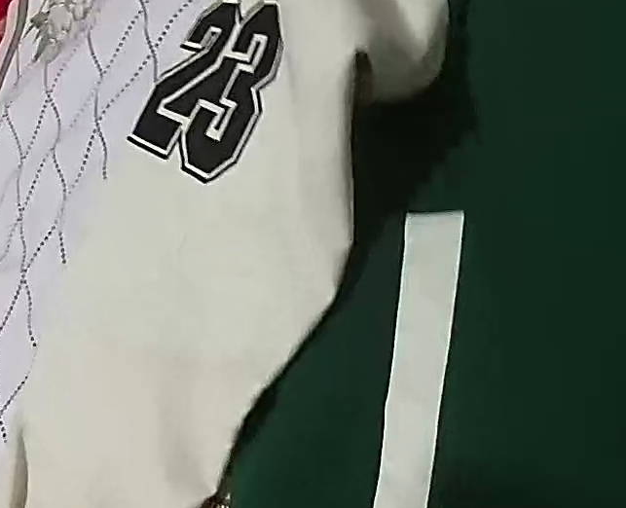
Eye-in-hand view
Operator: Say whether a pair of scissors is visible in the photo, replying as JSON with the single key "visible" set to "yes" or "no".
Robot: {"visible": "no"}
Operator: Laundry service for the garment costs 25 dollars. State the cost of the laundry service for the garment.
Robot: 25 dollars
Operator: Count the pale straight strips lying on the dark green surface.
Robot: There is one pale strip on the dark green surface.
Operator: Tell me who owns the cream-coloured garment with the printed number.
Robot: I can't tell from the photo who owns the garment.
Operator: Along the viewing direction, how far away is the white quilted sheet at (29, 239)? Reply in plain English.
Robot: About 17.1 inches from the camera.
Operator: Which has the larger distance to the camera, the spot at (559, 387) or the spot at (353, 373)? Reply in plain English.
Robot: That would be the spot at (353, 373).
